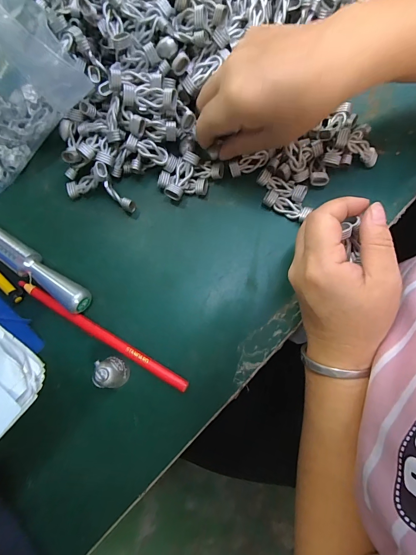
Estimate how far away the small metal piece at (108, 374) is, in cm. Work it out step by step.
Opposite edges: (93, 372), (130, 372)
Actual size across the line of sight ≈ 2.9 cm
Size in pixels = 130 - 93 = 37 px
Focal length ≈ 300 px
Depth = focal length · actual size / size in pixels = 300 · 2.9 / 37 = 23.5 cm
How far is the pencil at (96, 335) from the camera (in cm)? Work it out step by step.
Opposite edges: (19, 282), (187, 389)
Actual size across the line of sight ≈ 16.5 cm
Size in pixels = √((187 - 19)² + (389 - 282)²) = 199 px
Depth = focal length · actual size / size in pixels = 300 · 16.5 / 199 = 24.9 cm
